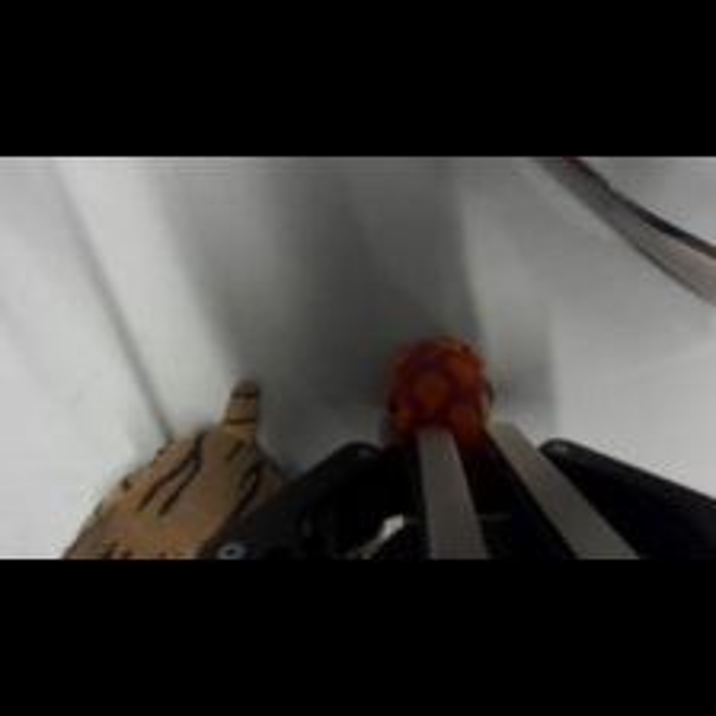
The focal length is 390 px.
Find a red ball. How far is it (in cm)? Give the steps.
Location: (436, 385)
Endpoints: (387, 382), (487, 402)
Span in pixels = √((487 - 387)² + (402 - 382)²) = 102 px
Real span ≈ 3.4 cm
Distance from the camera = focal length · real span / span in pixels = 390 · 3.4 / 102 = 13.0 cm
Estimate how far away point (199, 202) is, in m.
0.144
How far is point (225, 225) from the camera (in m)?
0.146
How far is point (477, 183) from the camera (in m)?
0.145
